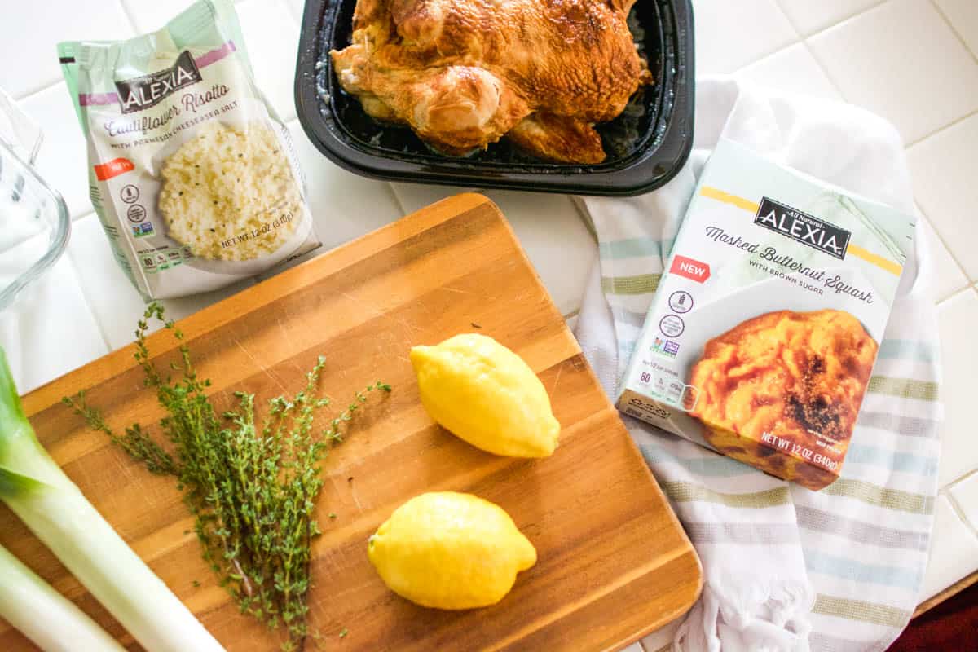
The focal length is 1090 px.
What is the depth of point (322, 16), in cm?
70.3
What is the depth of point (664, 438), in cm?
68.6
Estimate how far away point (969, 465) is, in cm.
71.7
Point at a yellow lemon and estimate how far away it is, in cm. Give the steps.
Position in the image: (451, 550)
Edges: (368, 547), (535, 557)
Apparent size = sqrt((535 - 368)**2 + (557 - 547)**2) = 167 px
True size ~ 9.0 cm
Distance = focal length * true size / apparent size = 1090 * 9.0 / 167 = 58.7 cm
